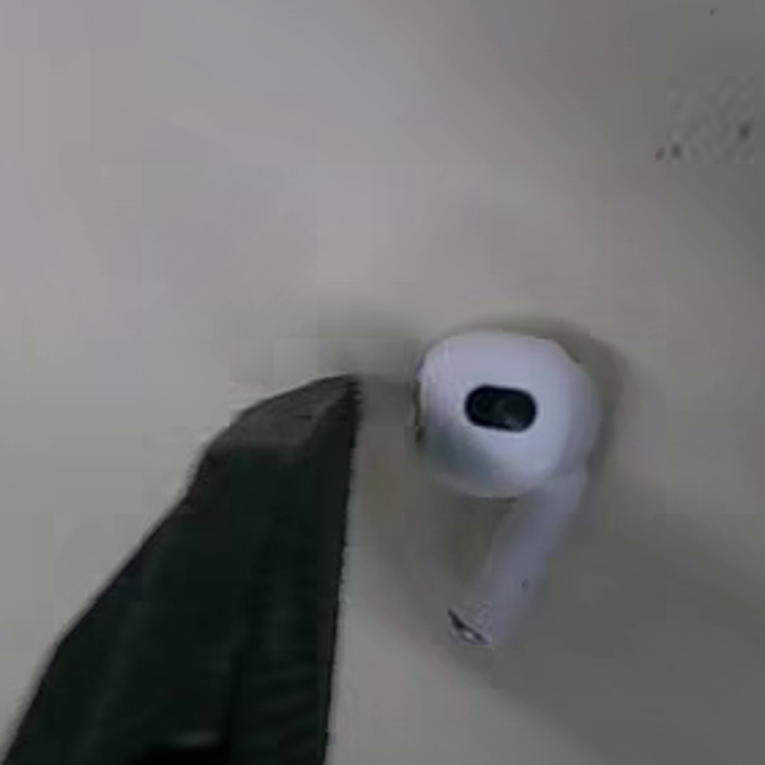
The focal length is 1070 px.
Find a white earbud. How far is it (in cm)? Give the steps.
Pixel: (506, 419)
Edge pixels: (508, 334), (508, 635)
Size in pixels = 635 - 334 = 301 px
Actual size ≈ 3.1 cm
Distance = focal length × actual size / size in pixels = 1070 × 3.1 / 301 = 11.0 cm
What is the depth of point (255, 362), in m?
0.11
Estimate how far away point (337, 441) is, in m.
0.09
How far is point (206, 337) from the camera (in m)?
0.10
